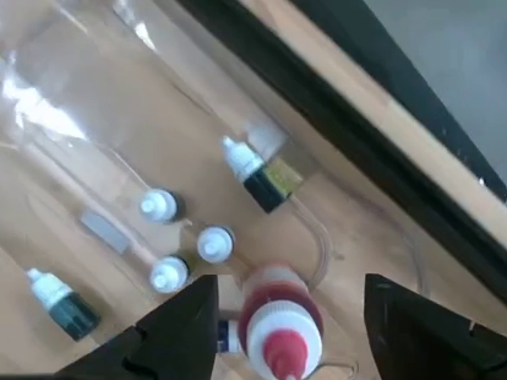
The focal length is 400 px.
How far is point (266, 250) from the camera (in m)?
0.239
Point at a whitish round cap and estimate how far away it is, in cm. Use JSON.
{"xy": [170, 269], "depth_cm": 20.2}
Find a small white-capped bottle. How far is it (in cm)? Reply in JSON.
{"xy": [159, 204], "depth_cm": 19.6}
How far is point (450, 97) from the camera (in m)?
1.073
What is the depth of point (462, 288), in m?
0.240
